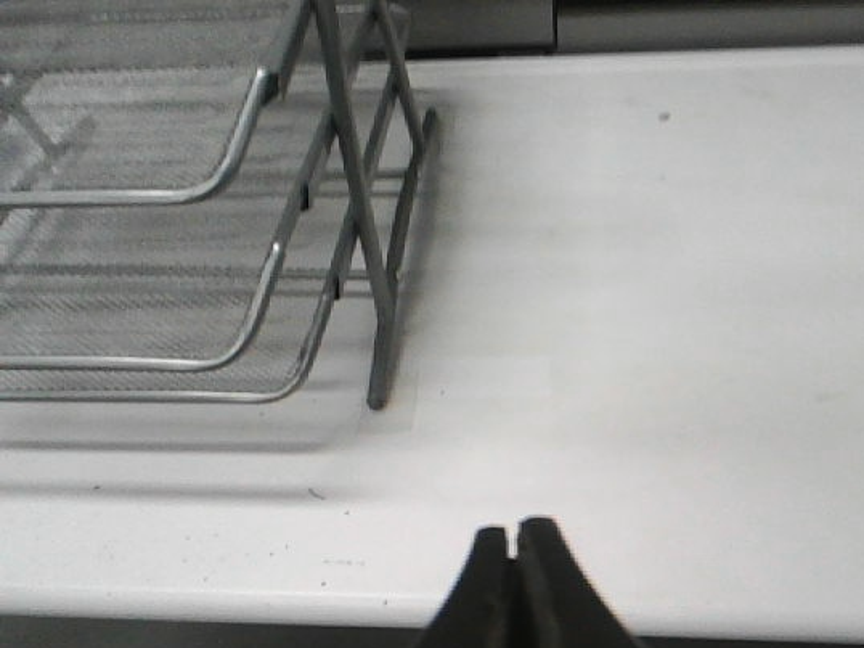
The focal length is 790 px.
- How far left or right of the fingertips is the rack at 101,97? Use cm. Count right as positive.
= -20.4
- in my own camera frame should I move up or down so I'm pointing straight at the rack at 101,97
= up
- Moving forward 50 cm along where it's aimed, does the hand stay short of the rack at 101,97?
= no
